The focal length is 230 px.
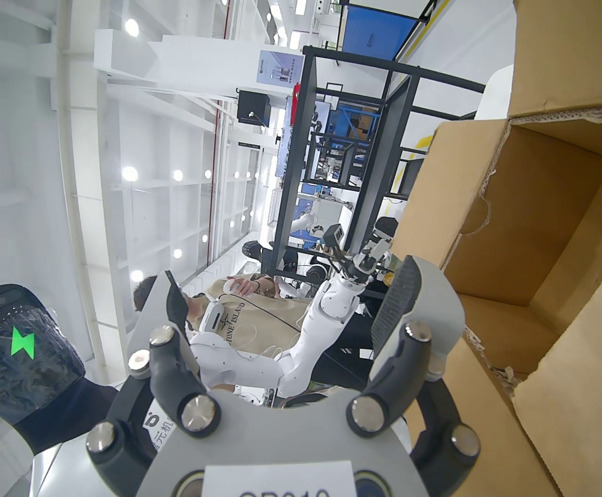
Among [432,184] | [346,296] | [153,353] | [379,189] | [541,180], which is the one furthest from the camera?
[379,189]

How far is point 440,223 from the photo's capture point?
0.346 meters

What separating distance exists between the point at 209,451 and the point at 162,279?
0.073 metres

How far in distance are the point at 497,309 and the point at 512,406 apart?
0.179 m

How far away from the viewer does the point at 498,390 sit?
7.38 inches

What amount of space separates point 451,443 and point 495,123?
1.129 ft

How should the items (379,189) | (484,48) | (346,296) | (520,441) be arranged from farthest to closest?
(484,48) → (379,189) → (346,296) → (520,441)

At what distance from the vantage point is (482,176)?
0.904ft

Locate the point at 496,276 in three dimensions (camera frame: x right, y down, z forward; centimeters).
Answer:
(29.7, 4.3, 31.9)

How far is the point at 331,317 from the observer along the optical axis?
0.597m

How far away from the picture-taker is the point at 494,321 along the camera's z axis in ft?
0.939

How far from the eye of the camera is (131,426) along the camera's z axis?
0.212ft

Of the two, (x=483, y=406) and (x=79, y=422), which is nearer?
(x=483, y=406)

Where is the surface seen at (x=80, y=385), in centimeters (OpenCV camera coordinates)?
(-37.5, 24.3, 37.6)

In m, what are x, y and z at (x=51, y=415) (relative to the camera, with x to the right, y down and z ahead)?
(-0.385, 0.267, 0.324)

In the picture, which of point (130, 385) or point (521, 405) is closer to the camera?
point (130, 385)

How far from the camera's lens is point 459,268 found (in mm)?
326

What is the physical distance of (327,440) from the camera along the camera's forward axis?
5.5 centimetres

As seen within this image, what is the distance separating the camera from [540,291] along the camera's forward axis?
30.7 cm

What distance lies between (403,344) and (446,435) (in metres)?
0.028

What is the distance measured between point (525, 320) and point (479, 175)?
210mm

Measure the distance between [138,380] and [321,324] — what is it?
1.860 ft

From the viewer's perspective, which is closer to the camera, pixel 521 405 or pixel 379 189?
pixel 521 405
